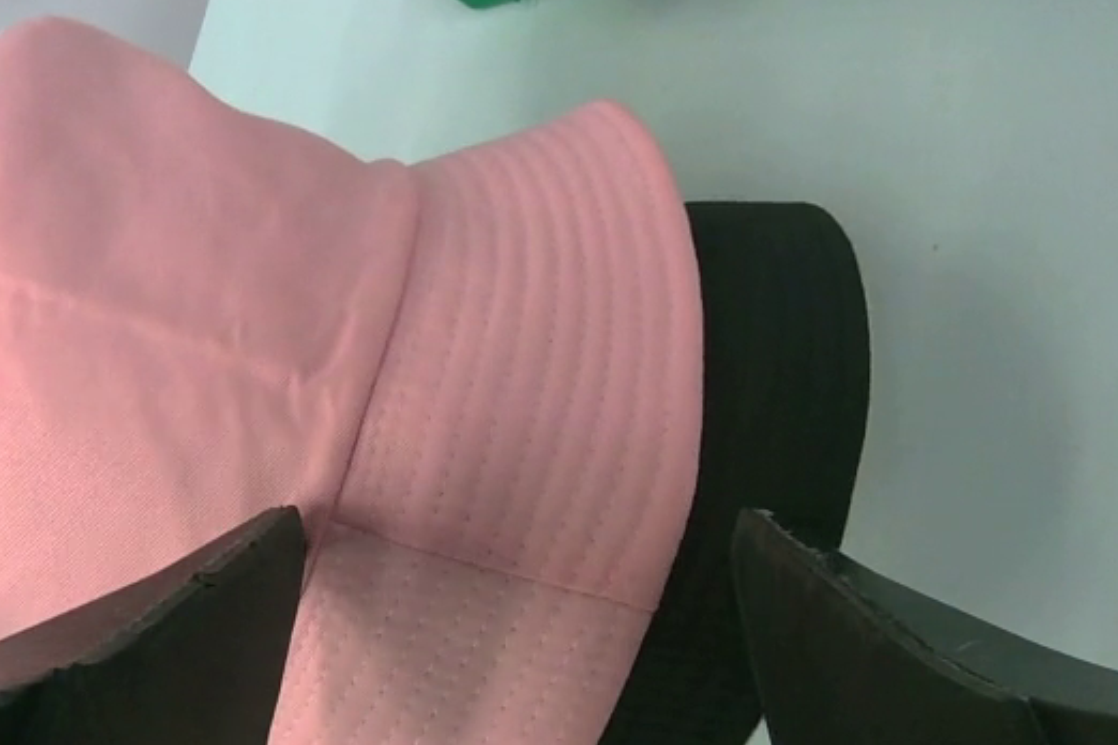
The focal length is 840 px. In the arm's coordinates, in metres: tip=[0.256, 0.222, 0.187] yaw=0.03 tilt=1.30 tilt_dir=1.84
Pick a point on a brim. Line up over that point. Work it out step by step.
Brim: at (497, 546)
Spot straight below the gripper: (556, 537)
Offset right in the picture ≈ -0.009 m
Offset up in the picture ≈ -0.001 m
Picture right, in the arm's axes = (cos(yaw), sin(yaw)) = (cos(0.03), sin(0.03)) = (1.000, 0.030)
Picture up, in the arm's axes = (-sin(yaw), cos(yaw)) = (-0.030, 1.000)
Move = offset right × picture right + offset up × picture up = -0.009 × (1.000, 0.030) + (-0.001) × (-0.030, 1.000) = (-0.009, -0.001) m
Target = tip + move = (0.256, 0.222) + (-0.009, -0.001) = (0.247, 0.221) m
Distance to move = √((-0.009)² + (-0.001)²) = 0.009 m
Already lined up (within 0.02 m)? 0.009 < 0.02, so yes
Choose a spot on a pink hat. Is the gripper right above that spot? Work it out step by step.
Pink hat: at (136, 320)
Spot straight below the gripper: (556, 537)
Offset right in the picture ≈ -0.046 m
Offset up in the picture ≈ 0.037 m
Picture right, in the arm's axes = (cos(yaw), sin(yaw)) = (cos(0.03), sin(0.03)) = (1.000, 0.030)
Picture up, in the arm's axes = (-sin(yaw), cos(yaw)) = (-0.030, 1.000)
Move = offset right × picture right + offset up × picture up = -0.046 × (1.000, 0.030) + 0.037 × (-0.030, 1.000) = (-0.047, 0.036) m
Target = tip + move = (0.256, 0.222) + (-0.047, 0.036) = (0.209, 0.258) m
Distance to move = √((-0.047)² + 0.036²) = 0.059 m
Lined up (within 0.02 m)? 0.059 ≥ 0.02, so no
